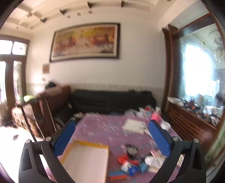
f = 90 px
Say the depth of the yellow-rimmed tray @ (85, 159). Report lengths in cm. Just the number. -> 37.3
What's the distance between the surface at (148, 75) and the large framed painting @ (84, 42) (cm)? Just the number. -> 174.0
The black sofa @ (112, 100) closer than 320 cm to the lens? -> Yes
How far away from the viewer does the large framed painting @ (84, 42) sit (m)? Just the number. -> 1.761
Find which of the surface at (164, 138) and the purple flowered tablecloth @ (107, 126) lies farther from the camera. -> purple flowered tablecloth @ (107, 126)
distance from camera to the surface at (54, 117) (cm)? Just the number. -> 123.5
